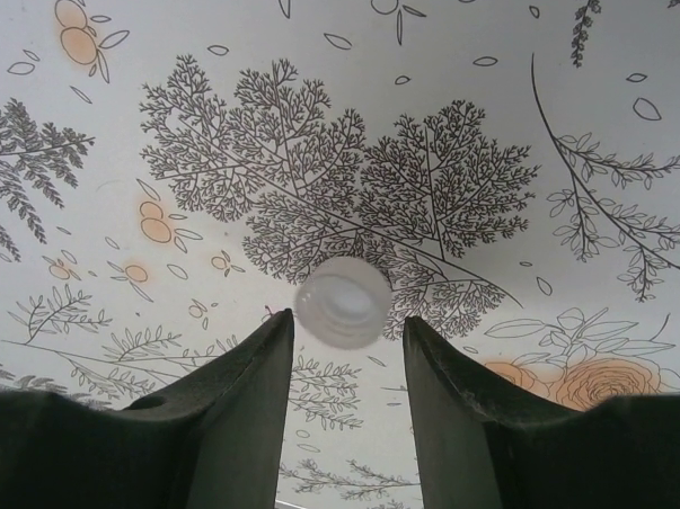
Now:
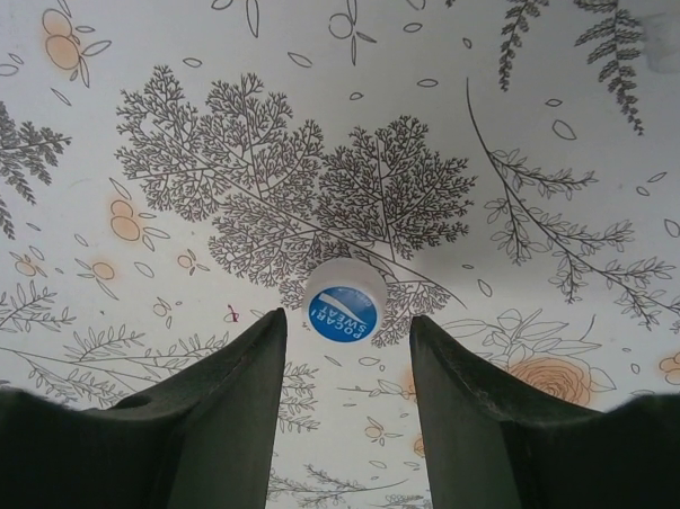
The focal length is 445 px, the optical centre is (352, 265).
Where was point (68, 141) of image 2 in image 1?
[91, 141]
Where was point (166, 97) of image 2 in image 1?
[191, 90]
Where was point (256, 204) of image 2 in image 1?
[292, 202]
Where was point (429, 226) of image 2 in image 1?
[483, 222]
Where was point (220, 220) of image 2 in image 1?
[254, 219]
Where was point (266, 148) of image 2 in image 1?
[302, 141]
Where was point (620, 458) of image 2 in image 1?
on the gripper
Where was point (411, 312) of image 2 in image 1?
[461, 312]
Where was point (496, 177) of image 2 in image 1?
[563, 166]
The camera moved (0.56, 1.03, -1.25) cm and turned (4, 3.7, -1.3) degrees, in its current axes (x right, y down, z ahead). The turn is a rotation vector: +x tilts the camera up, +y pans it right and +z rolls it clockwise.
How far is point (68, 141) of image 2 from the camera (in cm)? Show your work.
In image 1: (91, 141)
Lens distortion: small
With the camera's turn undone = (91, 141) rotated by (-4, -3.7, 1.3) degrees = (59, 163)
Shift in y = 163 - 141 = 22 px
Pixels from centre = 163 - 265 = -102 px
Depth = (focal length * move down - pixels from centre * move ahead) / shift = (445 * 1.03 - (-102) * (-1.25)) / 22 = (458.35 - 127.5) / 22 = 330.85 / 22 = 15.0 cm
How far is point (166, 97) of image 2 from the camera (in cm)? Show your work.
In image 1: (191, 90)
Lens distortion: small
With the camera's turn undone = (191, 90) rotated by (-4, -3.7, 1.3) degrees = (166, 117)
Shift in y = 117 - 97 = 20 px
Pixels from centre = 117 - 265 = -148 px
Depth = (focal length * move down - pixels from centre * move ahead) / shift = (445 * 1.03 - (-148) * (-1.25)) / 20 = (458.35 - 185) / 20 = 273.35 / 20 = 13.7 cm
